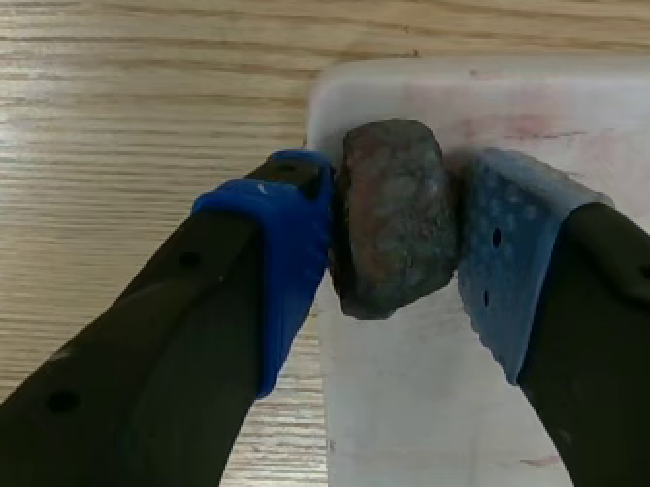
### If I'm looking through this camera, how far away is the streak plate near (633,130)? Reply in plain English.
From where the picture was taken, the streak plate near (633,130) is about 0.109 meters away.

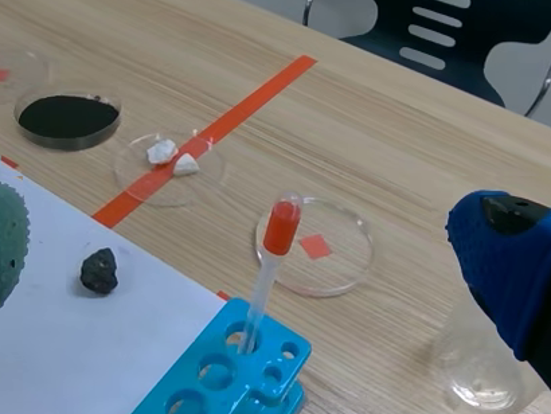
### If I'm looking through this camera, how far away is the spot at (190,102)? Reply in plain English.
From where the picture was taken, the spot at (190,102) is about 0.500 meters away.

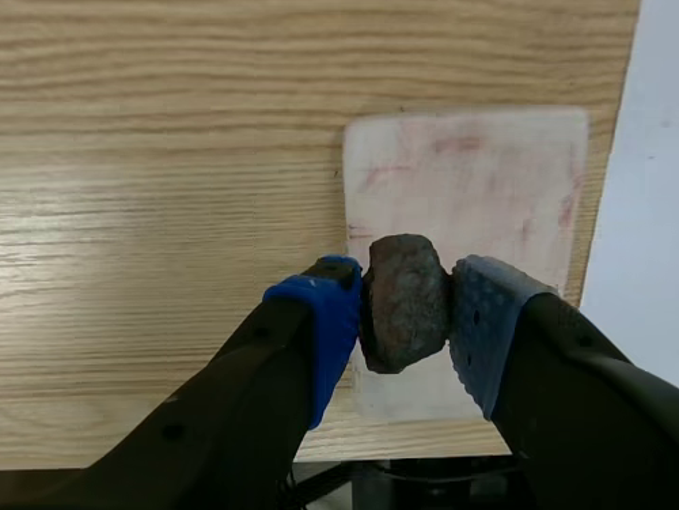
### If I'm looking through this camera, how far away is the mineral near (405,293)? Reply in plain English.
From where the picture was taken, the mineral near (405,293) is about 0.126 meters away.

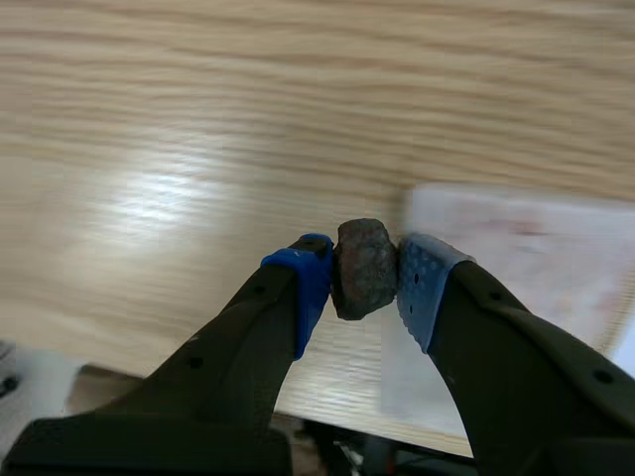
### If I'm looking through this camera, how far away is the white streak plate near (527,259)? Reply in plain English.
From where the picture was taken, the white streak plate near (527,259) is about 0.107 meters away.

